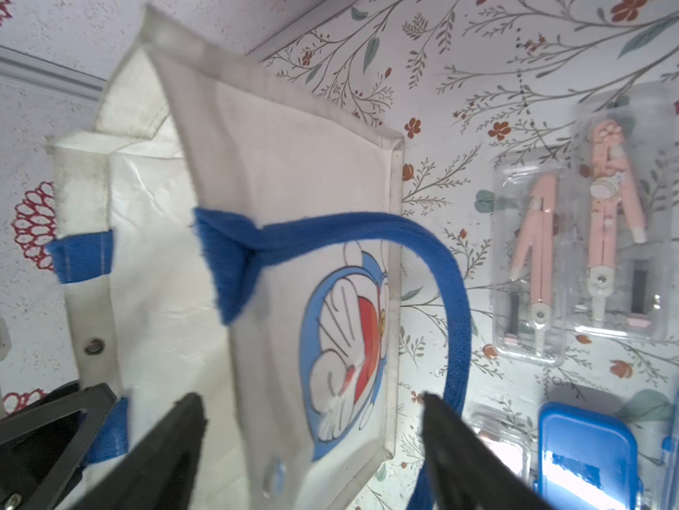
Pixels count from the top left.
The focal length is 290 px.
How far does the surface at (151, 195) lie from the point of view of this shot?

From the lens, the surface at (151, 195) is about 21.8 centimetres away.

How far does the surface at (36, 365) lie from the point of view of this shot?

From the lens, the surface at (36, 365) is about 44.4 centimetres away.

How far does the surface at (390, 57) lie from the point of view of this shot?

From the lens, the surface at (390, 57) is about 29.6 centimetres away.

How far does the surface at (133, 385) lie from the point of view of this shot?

From the lens, the surface at (133, 385) is about 22.3 centimetres away.

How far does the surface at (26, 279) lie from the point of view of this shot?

From the lens, the surface at (26, 279) is about 43.0 centimetres away.

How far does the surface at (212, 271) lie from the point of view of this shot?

From the lens, the surface at (212, 271) is about 9.2 centimetres away.

